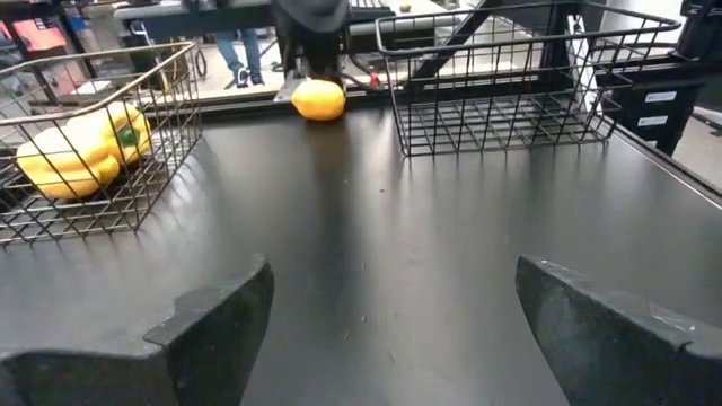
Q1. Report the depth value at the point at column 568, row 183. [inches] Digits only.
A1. 14

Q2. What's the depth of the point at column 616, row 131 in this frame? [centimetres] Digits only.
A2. 44

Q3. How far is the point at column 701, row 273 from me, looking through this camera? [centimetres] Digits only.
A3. 25

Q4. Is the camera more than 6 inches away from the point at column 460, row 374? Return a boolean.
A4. True

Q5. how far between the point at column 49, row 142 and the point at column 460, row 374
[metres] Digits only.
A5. 0.46

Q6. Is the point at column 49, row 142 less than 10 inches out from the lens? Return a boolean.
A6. False

